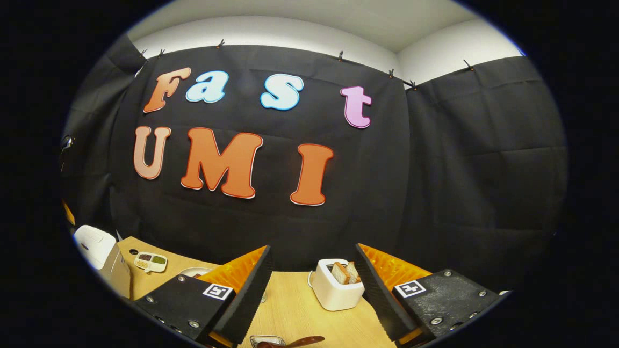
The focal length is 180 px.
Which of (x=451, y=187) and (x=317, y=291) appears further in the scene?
(x=451, y=187)

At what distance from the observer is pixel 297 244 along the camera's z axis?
0.749 meters

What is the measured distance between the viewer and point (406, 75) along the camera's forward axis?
1551 millimetres

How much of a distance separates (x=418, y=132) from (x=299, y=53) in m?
0.919

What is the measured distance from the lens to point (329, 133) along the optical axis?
0.796 meters

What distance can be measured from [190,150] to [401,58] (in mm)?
2739

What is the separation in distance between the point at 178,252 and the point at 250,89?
104.0 centimetres

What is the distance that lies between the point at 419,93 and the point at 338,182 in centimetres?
98.2

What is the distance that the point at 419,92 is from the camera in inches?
36.69

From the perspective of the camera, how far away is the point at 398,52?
168.8 centimetres

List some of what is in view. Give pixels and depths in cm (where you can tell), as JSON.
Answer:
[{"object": "toaster", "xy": [336, 291], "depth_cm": 37.0}, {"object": "spoon", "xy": [288, 345]}]

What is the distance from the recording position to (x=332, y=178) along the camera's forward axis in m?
0.793

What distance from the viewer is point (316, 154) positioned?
0.774m

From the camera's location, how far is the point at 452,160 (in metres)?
0.658

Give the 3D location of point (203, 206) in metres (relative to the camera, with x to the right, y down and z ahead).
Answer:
(-0.479, 0.169, 0.658)

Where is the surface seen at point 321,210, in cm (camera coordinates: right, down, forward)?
(5.6, 19.0, 77.7)

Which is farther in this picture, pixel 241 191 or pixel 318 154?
pixel 318 154

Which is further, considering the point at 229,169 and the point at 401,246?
the point at 401,246
